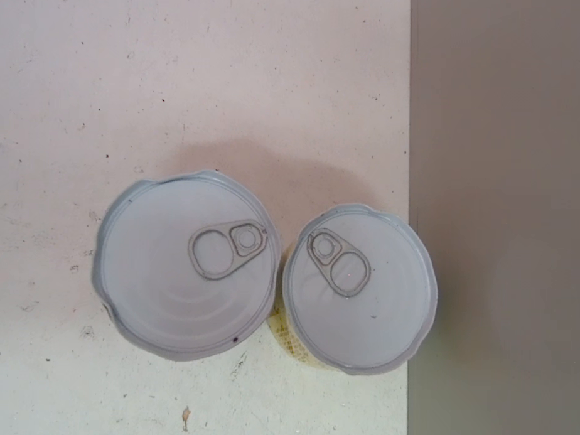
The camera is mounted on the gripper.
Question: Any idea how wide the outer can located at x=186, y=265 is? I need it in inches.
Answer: 3 inches

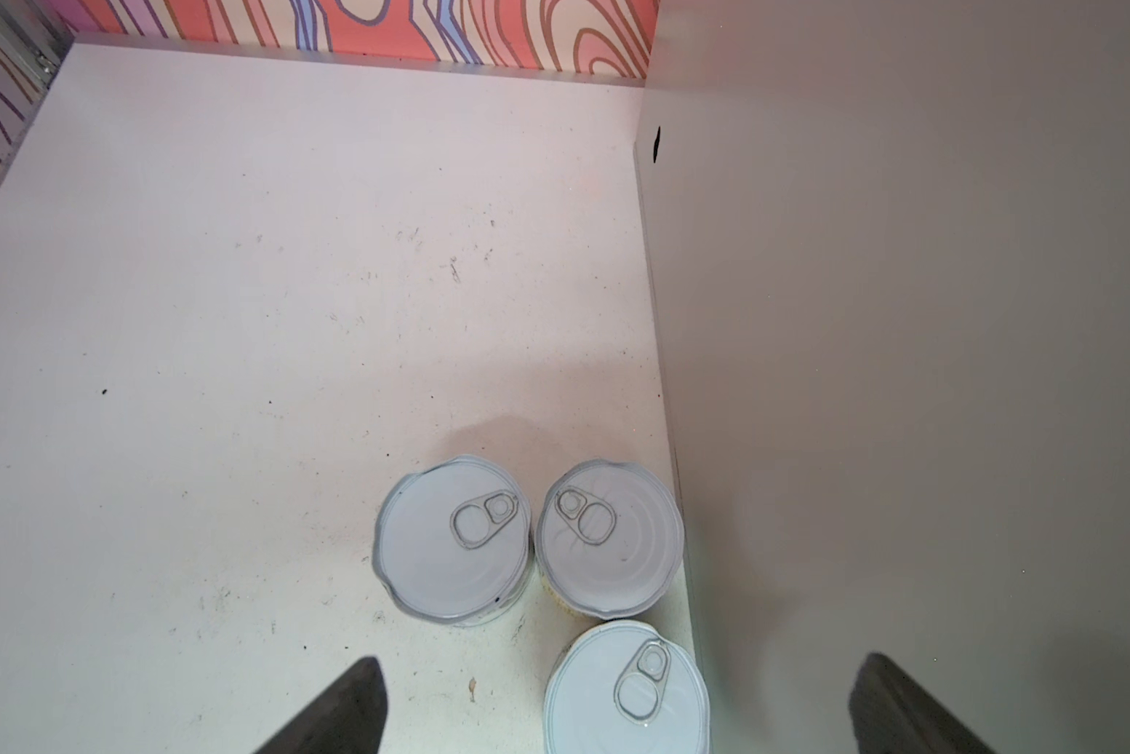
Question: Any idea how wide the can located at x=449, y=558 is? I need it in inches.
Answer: 3 inches

